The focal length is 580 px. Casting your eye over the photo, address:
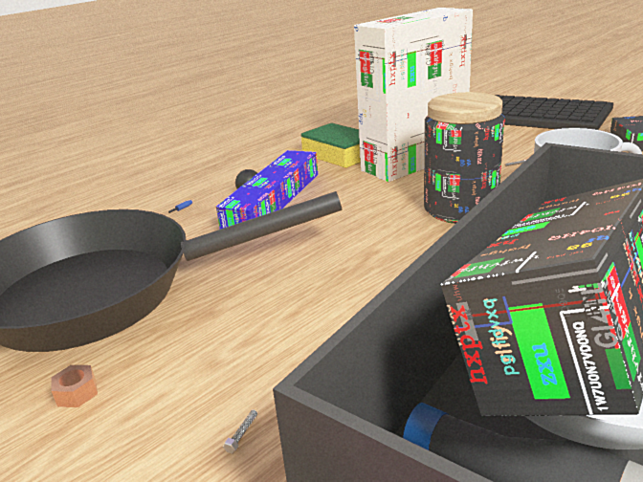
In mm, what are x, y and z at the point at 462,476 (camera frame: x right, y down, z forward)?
(57, 95, 239)

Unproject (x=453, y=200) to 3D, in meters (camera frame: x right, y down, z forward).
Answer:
(0.150, -0.046, 0.675)

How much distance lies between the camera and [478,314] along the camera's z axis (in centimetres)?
28.7

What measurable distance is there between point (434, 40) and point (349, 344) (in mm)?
566

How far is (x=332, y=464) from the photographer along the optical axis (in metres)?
0.288

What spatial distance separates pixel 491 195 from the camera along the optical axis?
0.472 m

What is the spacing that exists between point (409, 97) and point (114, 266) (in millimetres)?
435

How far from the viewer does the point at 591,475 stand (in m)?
0.304

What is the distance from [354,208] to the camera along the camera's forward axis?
754 millimetres

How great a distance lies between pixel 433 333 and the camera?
0.429 meters

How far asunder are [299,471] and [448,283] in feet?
0.416

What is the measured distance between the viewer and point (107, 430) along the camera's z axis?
43.8cm

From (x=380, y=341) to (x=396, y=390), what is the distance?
0.056 m

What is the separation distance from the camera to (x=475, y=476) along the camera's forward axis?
0.238 metres

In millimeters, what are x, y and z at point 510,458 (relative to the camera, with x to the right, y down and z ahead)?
(105, 121, 330)

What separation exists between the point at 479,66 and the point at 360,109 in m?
0.688

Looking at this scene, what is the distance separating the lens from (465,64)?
824 mm
